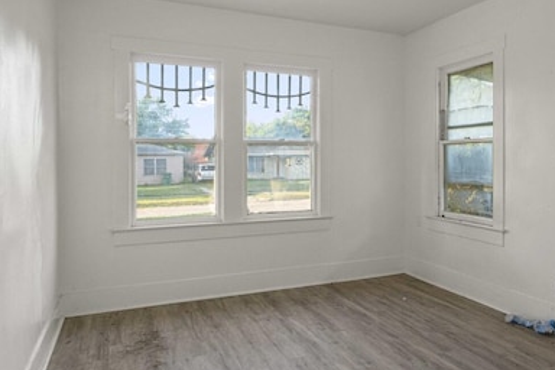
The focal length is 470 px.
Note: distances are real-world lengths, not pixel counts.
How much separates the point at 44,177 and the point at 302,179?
7.91 ft

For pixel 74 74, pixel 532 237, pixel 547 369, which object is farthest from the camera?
pixel 74 74

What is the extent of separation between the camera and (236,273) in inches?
183

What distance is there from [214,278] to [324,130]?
184 cm

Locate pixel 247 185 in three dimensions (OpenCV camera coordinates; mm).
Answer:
(-274, 2, 4716)

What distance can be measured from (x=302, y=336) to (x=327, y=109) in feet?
7.82

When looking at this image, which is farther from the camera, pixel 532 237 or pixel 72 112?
pixel 72 112

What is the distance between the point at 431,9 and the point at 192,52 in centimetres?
229

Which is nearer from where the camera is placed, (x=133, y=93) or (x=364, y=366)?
(x=364, y=366)

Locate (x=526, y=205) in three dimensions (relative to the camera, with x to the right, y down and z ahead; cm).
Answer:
(203, 17, 356)

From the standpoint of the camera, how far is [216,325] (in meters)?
3.81

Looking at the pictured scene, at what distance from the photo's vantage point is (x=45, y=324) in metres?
3.39

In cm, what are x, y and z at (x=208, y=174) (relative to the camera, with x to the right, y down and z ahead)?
(-64, -11, 463)

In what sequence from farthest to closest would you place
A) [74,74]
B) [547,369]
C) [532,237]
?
[74,74] > [532,237] > [547,369]

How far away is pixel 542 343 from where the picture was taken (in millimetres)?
3114

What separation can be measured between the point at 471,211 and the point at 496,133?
2.75ft

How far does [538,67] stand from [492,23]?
689 millimetres

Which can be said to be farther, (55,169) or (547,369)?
(55,169)

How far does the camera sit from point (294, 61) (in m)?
4.73

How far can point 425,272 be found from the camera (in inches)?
191

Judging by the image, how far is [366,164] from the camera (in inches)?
200

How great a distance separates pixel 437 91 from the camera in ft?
15.1

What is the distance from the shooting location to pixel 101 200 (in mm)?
4262
